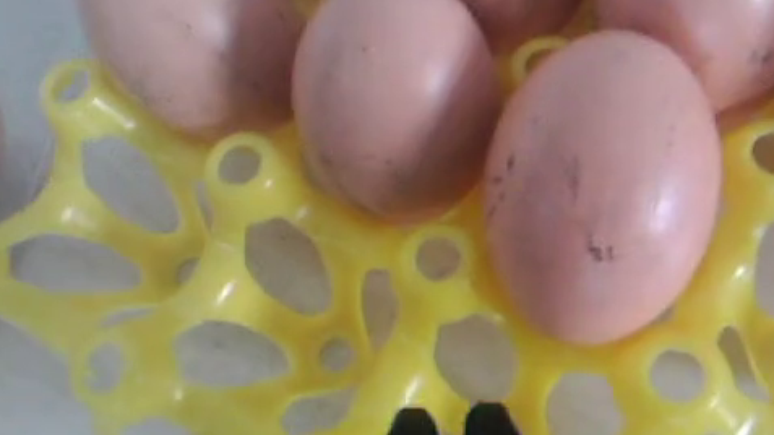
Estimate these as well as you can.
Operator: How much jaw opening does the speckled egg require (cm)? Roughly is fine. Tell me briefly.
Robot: Close to 4 cm.
